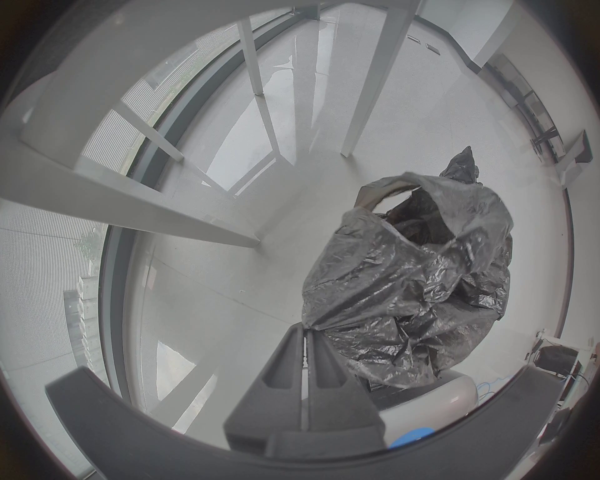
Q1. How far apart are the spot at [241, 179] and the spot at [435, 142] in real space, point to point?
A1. Somewhere around 64.7 cm.

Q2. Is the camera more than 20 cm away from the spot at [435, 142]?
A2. Yep.

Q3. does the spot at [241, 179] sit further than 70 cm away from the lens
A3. Nope.

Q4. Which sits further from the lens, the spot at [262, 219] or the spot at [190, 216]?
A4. Farther: the spot at [262, 219]

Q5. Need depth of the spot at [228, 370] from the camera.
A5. Its depth is about 35.4 cm.

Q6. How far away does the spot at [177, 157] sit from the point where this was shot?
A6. Roughly 38.1 cm from the viewpoint.

